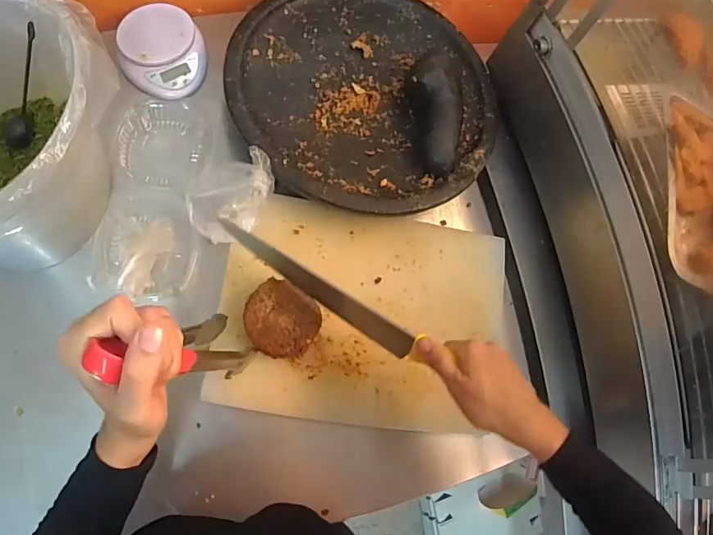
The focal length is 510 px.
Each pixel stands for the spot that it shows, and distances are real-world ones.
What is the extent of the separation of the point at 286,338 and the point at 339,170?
0.667ft

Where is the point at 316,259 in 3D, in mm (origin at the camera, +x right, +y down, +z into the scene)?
(-46, -10, 584)

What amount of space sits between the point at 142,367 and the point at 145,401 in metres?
0.022

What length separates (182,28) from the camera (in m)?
0.587

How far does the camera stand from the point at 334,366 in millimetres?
555

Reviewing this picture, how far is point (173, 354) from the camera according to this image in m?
0.285

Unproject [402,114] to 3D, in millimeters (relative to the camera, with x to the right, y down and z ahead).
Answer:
(65, -197, 644)

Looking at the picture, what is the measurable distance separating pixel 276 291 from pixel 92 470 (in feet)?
0.911

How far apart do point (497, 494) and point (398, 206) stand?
2.928ft

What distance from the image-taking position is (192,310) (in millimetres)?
525

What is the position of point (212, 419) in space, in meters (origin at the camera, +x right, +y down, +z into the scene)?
(-0.149, 0.169, 0.521)

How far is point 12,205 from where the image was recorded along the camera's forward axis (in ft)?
1.043

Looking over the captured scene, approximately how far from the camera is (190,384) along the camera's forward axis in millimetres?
526

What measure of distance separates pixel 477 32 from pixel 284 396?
2.382 ft

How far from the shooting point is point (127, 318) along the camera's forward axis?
0.249 meters

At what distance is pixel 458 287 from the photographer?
613 millimetres

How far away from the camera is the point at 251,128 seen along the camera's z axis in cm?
55.2

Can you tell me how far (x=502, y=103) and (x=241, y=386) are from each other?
0.509 metres
